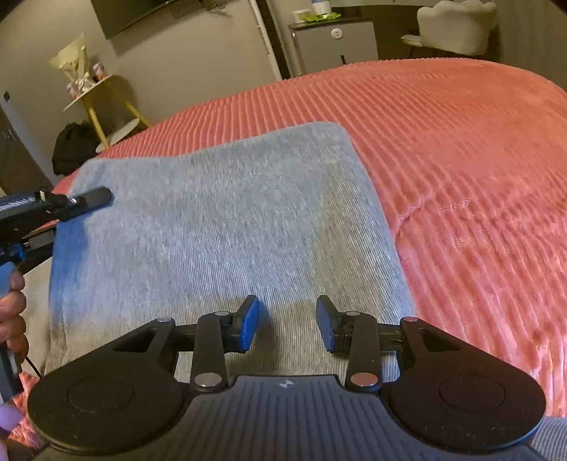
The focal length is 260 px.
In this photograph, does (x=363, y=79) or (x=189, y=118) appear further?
(x=189, y=118)

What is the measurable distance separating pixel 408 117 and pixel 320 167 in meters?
0.188

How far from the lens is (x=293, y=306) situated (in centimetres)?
14.3

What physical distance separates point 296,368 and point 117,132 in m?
1.919

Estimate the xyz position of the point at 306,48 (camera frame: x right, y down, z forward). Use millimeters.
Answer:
(89, -932, 1033)

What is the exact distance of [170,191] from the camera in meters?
0.199

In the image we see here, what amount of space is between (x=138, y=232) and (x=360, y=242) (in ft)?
0.521

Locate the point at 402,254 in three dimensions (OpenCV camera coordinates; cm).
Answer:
(8.0, 0.9, 17.6)

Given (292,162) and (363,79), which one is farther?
(363,79)

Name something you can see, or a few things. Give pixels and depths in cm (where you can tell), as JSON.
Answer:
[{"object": "yellow side table", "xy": [96, 123], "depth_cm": 116.3}, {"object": "grey pants", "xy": [220, 220], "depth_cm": 18.1}, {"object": "white chair", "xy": [457, 28]}, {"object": "red ribbed bedspread", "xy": [460, 159], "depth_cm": 22.1}, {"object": "black bag", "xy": [74, 145], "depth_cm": 124.6}]

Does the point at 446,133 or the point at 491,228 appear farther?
the point at 446,133

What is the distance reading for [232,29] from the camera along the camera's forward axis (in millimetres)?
1218

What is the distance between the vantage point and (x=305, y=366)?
0.400ft

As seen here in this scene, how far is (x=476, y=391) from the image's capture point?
4.5cm

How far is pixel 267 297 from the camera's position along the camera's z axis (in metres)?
0.148

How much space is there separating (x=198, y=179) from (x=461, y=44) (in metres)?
1.372

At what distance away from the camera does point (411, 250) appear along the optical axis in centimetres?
17.8

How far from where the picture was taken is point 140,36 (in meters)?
1.112
